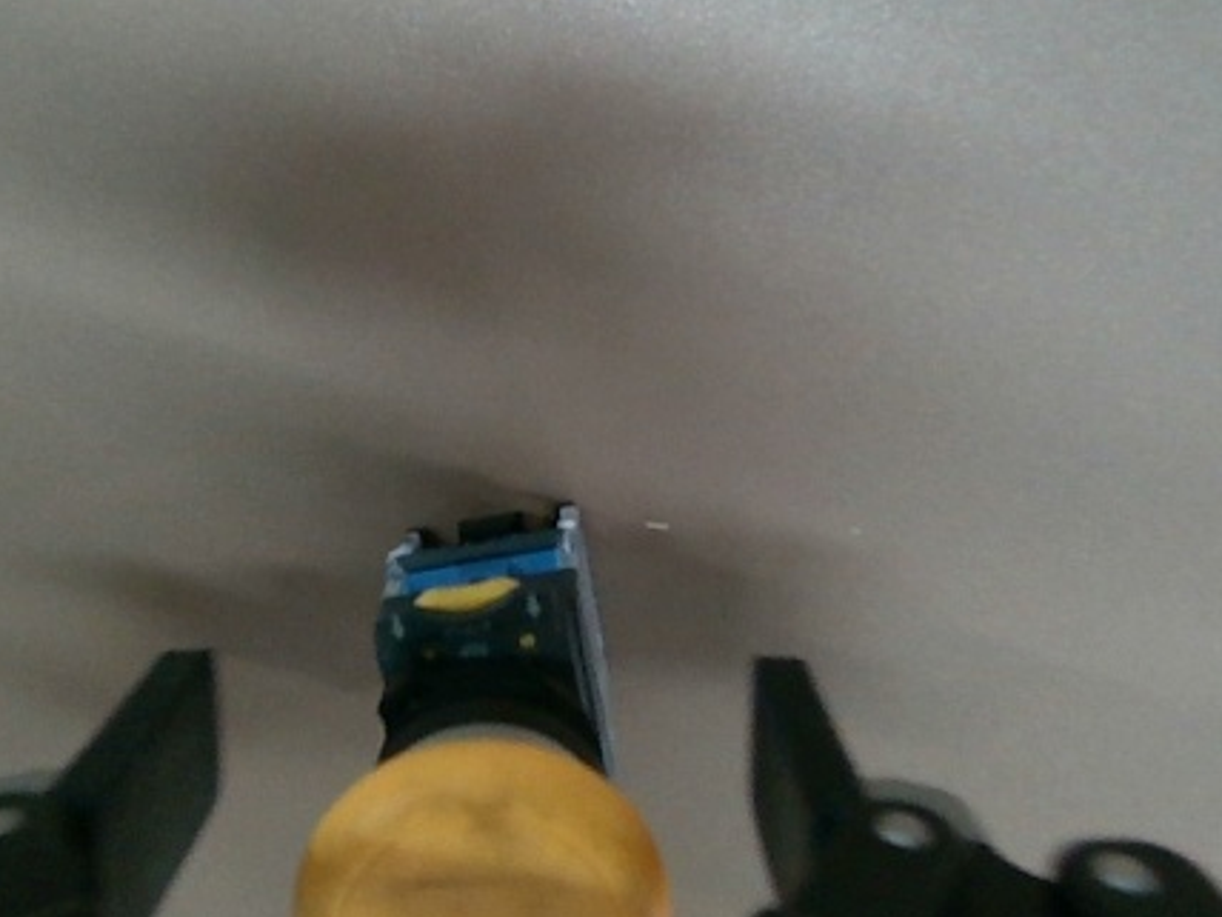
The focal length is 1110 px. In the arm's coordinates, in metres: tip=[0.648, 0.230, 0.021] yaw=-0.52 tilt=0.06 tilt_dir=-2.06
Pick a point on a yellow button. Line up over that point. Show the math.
Yellow button: at (486, 852)
Going straight down, the gripper lands at: (501, 625)
Offset right in the picture ~ 0.002 m
Offset up in the picture ~ 0.015 m (as if seen from straight overhead; perspective puts the point's pixel below the landing spot)
Picture right, in the arm's axes = (cos(yaw), sin(yaw)) = (cos(-0.52), sin(-0.52)) = (0.868, -0.497)
Picture up, in the arm's axes = (-sin(yaw), cos(yaw)) = (0.497, 0.868)
Move = offset right * picture right + offset up * picture up = 0.002 * (0.868, -0.497) + 0.015 * (0.497, 0.868) = (0.009, 0.012) m
New position = tip + move = (0.648, 0.230) + (0.009, 0.012) = (0.657, 0.242) m
Distance to move = sqrt(0.009**2 + 0.012**2) = 0.015 m
Lined up before moving (within 0.02 m)? 0.015 < 0.02, so yes
